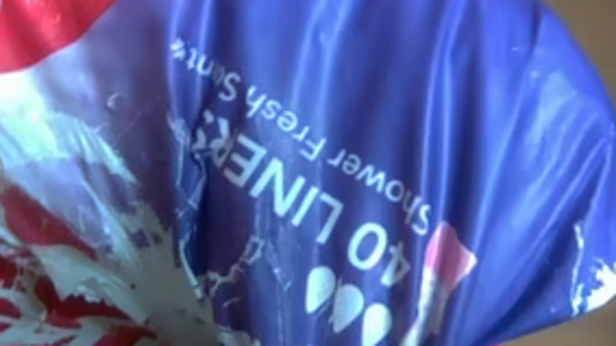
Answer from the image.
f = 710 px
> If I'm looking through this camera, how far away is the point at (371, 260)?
about 2.6 inches
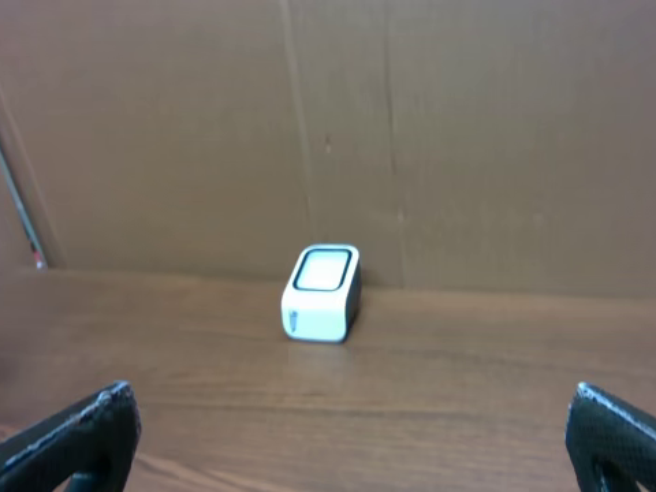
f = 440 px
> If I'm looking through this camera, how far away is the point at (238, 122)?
about 27.9 inches
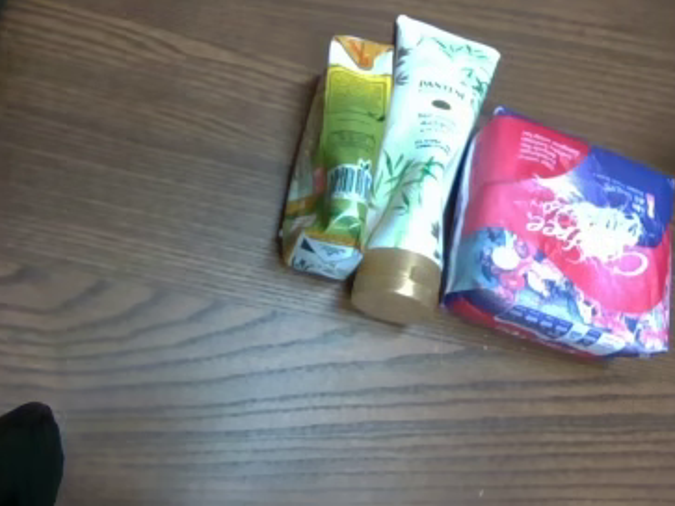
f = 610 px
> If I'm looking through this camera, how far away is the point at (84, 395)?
about 12.5 inches
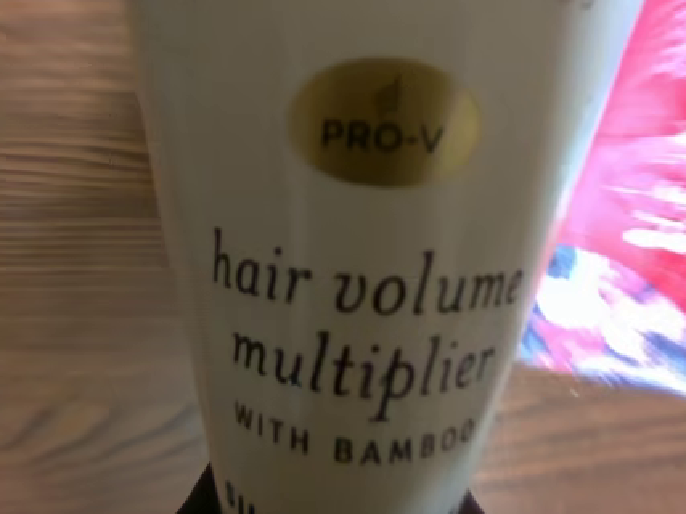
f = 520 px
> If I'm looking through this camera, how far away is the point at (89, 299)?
about 7.9 inches
